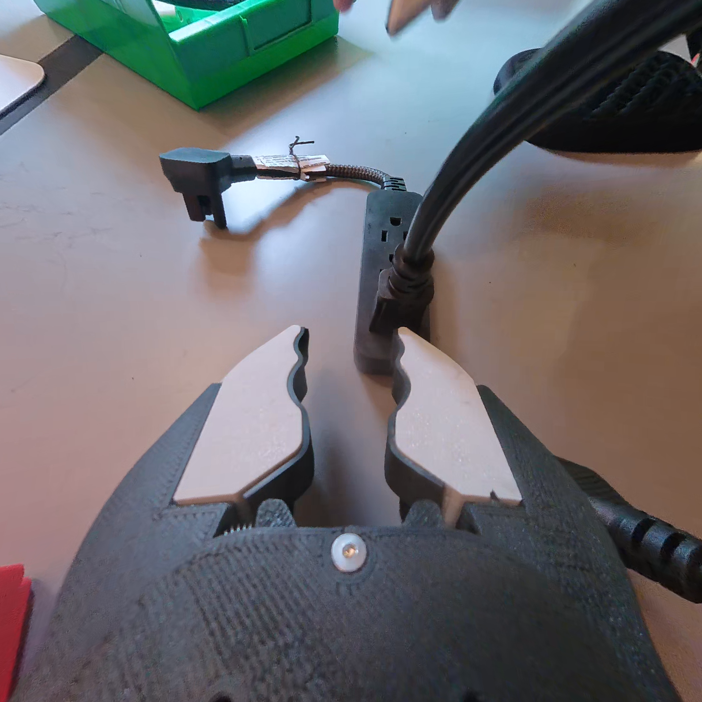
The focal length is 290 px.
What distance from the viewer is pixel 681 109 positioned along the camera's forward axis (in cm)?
23.8

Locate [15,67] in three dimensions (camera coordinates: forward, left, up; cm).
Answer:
(27.2, 30.9, 26.2)

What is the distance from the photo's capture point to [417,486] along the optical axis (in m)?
0.069

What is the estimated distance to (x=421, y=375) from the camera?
97 millimetres

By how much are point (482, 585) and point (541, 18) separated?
0.550 metres

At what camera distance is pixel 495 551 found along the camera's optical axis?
50mm

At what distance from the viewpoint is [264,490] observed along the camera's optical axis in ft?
0.214

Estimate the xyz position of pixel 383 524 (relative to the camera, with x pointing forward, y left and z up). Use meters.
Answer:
(0.137, -0.015, -0.081)

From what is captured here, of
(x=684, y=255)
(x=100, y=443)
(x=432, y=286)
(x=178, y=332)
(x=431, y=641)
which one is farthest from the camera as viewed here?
(x=684, y=255)

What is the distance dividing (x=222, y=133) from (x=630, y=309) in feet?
1.086

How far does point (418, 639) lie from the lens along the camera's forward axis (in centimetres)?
4.1

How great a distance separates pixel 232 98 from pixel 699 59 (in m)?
0.444

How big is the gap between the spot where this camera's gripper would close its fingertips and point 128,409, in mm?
124

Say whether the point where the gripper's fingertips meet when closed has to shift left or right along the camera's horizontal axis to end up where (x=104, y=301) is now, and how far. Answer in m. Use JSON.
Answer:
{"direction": "left", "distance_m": 0.151}

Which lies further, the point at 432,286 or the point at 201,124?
the point at 201,124

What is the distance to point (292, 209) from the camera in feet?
0.706

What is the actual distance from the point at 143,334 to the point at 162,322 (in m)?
0.012

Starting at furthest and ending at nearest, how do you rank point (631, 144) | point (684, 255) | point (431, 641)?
point (631, 144)
point (684, 255)
point (431, 641)

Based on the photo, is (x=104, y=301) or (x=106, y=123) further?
(x=106, y=123)

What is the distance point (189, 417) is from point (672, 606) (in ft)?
0.689

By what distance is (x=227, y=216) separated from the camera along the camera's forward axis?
21.1 centimetres

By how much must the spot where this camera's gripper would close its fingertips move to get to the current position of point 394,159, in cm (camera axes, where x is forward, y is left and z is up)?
(9.5, -3.5, 14.7)

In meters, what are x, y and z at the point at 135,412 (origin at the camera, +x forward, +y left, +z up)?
(0.155, 0.114, -0.032)

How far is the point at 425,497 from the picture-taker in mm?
68

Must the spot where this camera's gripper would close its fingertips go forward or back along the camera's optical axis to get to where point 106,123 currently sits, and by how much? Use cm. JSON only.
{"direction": "forward", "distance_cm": 10.4}

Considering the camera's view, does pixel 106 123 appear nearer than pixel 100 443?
No

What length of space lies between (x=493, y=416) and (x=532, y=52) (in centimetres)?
36.8
